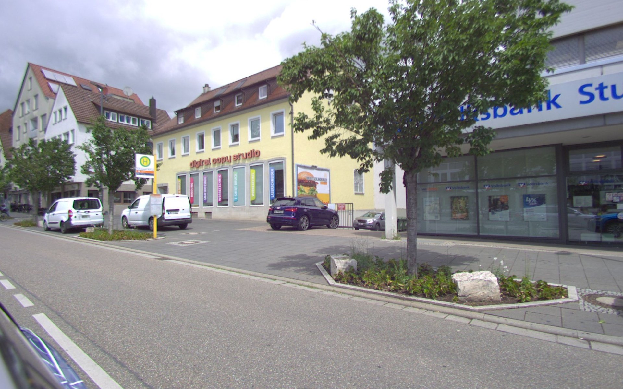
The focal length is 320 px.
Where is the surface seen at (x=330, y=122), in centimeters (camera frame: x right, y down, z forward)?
(52, -152, 710)

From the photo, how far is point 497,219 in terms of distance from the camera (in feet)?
36.4

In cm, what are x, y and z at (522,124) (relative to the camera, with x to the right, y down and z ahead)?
(580, -181, 869)

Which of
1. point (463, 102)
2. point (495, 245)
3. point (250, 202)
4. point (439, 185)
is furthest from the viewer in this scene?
point (250, 202)

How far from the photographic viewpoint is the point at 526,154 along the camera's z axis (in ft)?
35.0

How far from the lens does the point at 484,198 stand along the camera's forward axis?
11.3 metres

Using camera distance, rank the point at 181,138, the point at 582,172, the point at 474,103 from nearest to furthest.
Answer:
the point at 474,103
the point at 582,172
the point at 181,138

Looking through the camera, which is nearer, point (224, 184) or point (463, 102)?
point (463, 102)

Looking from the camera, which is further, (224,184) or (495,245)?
(224,184)

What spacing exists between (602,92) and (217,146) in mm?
21660

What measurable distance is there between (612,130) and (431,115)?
6641 mm

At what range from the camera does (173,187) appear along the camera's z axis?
2780cm

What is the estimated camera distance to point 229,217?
23.2 meters

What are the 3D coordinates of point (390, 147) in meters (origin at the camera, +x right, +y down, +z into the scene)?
(1.65, -0.86, 6.34)

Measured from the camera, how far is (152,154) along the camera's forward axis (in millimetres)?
14428

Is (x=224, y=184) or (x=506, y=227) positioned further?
(x=224, y=184)

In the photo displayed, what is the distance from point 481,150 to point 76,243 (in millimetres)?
13388

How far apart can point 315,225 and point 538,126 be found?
10.0 m

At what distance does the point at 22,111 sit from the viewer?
137 ft

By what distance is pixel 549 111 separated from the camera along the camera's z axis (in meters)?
8.23

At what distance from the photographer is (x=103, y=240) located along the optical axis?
1265 cm

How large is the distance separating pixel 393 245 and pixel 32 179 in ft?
77.6

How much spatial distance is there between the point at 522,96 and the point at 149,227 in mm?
16093
